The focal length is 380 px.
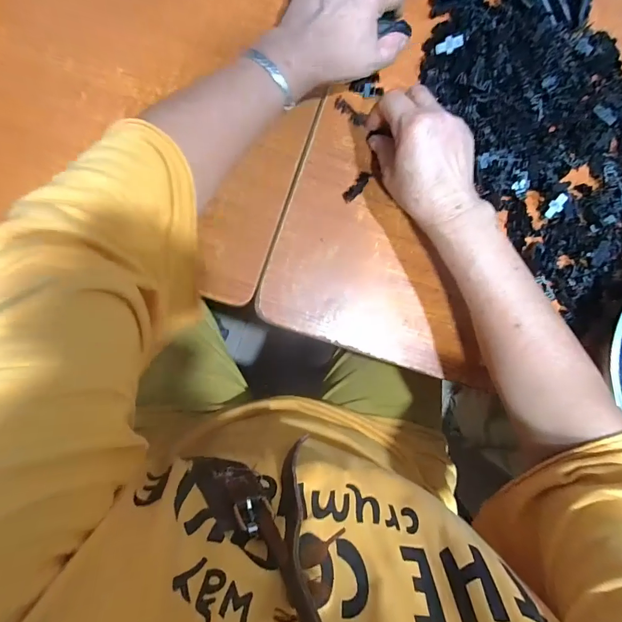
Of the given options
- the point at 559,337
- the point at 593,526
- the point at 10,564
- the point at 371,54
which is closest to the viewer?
the point at 10,564

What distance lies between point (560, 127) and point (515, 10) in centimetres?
13.6

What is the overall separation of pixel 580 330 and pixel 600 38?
0.33m

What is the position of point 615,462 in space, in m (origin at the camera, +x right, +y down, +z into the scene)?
(0.207, 0.102, 0.256)

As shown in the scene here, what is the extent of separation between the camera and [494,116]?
0.37m

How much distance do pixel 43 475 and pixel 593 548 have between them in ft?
0.94

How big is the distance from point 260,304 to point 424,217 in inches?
6.63

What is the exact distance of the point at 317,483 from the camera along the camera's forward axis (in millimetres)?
282

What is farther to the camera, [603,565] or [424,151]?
[424,151]

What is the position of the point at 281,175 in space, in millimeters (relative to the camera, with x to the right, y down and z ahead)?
(-29, -134, 371)

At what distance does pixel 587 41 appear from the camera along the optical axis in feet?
1.36

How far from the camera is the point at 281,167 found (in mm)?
371

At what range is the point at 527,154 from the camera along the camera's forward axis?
1.251ft

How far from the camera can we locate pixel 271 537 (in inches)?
8.73

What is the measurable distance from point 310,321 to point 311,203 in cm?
11.8

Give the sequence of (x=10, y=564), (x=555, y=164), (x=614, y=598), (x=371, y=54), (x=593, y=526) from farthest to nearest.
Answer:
1. (x=555, y=164)
2. (x=371, y=54)
3. (x=593, y=526)
4. (x=614, y=598)
5. (x=10, y=564)

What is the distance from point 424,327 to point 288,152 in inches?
8.82

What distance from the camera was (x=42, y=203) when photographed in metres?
0.20

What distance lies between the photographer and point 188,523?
0.22 m

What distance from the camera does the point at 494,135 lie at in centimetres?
37.7

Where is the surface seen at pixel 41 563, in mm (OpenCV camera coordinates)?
(-86, 80, 122)

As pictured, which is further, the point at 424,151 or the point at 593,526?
the point at 424,151

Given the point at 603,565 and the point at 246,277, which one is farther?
the point at 246,277
